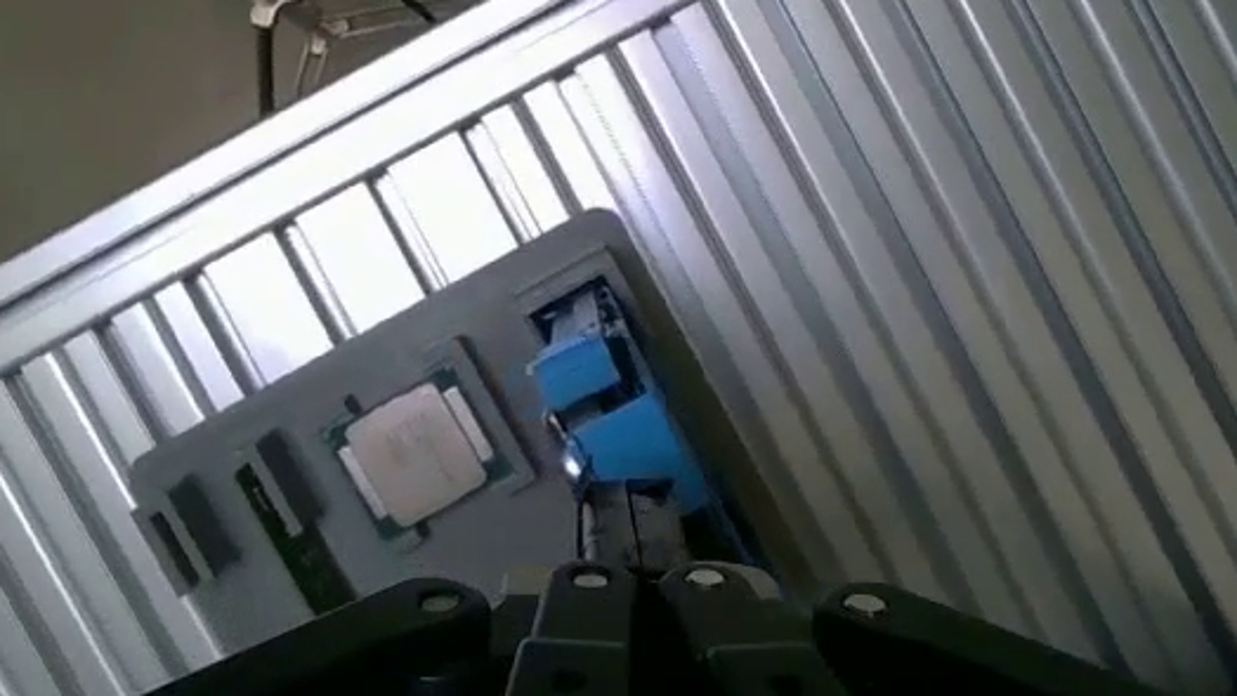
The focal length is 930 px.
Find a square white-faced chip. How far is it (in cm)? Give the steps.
Position in the image: (414, 449)
Edge pixels: (366, 480), (476, 425)
Size in pixels = sqrt((476 - 366)**2 + (480 - 425)**2) = 123 px
Physical size ~ 4.4 cm
Depth = focal length * physical size / size in pixels = 930 * 4.4 / 123 = 33.3 cm
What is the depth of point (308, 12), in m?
1.006
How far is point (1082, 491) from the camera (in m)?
0.346
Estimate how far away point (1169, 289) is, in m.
0.345
